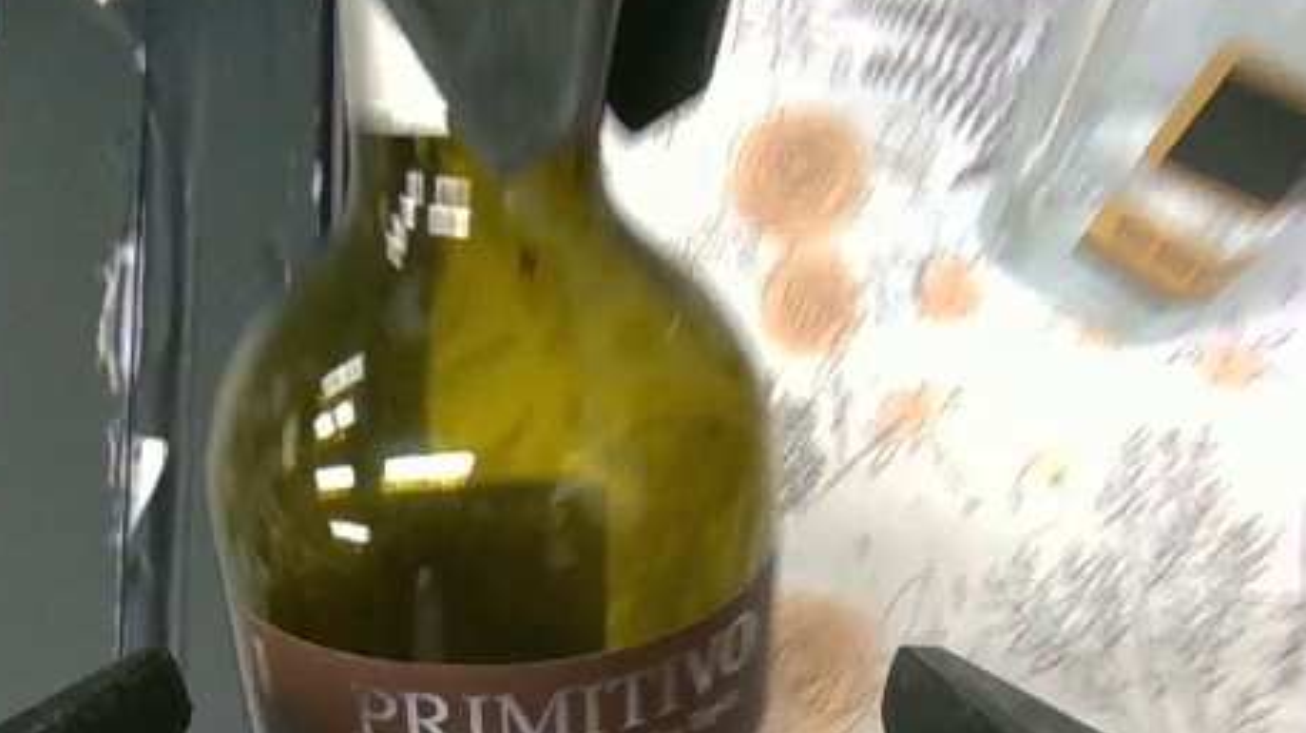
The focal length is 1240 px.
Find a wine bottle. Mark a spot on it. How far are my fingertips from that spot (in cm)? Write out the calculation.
Where the fingertips would meet: pixel (538, 677), depth ≈ 14.9 cm
Wine bottle: pixel (494, 497), depth ≈ 13.1 cm
Ahead = object depth − fingertip depth = 13.1 − 14.9 = -1.8 cm
Right of the fingertips ≈ -0.5 cm
Down from the fingertips ≈ -2.1 cm
Distance = √(ahead² + right² + down²) = √((-1.8)² + (-0.5)² + (-2.1)²) = 2.8 cm
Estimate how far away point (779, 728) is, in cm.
34.4
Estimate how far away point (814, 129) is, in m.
0.370
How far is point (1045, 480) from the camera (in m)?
0.343
